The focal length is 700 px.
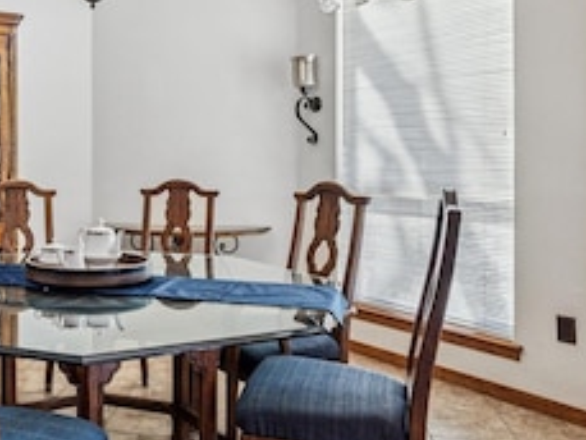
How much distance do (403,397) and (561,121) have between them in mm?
1853

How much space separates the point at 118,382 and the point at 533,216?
2.09m

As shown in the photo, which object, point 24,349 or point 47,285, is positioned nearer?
point 24,349

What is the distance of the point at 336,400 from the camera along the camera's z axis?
1.95 m

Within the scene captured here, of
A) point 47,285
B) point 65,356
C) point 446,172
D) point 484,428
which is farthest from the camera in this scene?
point 446,172

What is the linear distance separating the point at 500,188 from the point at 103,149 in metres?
2.38

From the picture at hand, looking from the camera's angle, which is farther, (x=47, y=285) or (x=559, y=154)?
(x=559, y=154)

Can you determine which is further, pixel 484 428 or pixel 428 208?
pixel 428 208

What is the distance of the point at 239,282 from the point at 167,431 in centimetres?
89

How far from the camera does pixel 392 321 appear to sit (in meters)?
4.08

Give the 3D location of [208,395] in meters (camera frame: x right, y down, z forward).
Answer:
(-0.24, 0.46, 1.90)

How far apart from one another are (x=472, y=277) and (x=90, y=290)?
2260 millimetres

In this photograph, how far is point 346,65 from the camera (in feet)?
14.2

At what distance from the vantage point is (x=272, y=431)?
6.20 feet

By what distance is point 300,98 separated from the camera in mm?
4435

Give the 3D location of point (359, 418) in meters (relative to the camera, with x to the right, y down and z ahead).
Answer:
(0.14, 0.50, 1.91)

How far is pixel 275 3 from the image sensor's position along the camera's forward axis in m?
4.50

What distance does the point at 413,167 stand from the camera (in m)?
4.07

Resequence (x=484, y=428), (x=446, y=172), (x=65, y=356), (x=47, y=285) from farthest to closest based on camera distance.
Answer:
(x=446, y=172) → (x=484, y=428) → (x=47, y=285) → (x=65, y=356)

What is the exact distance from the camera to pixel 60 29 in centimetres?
436

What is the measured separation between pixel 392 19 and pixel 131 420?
256cm

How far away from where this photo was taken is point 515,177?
3.60 metres

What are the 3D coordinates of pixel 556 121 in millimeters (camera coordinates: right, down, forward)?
(1076, -438, 3419)
